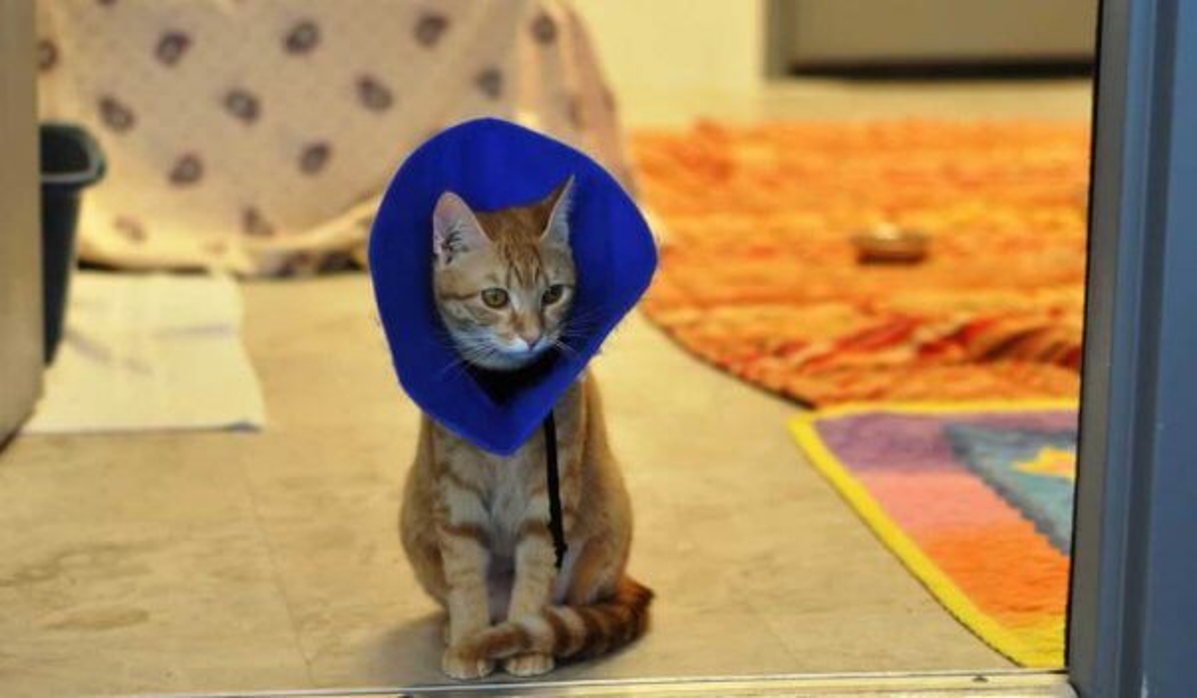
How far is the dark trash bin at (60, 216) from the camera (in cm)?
382.6
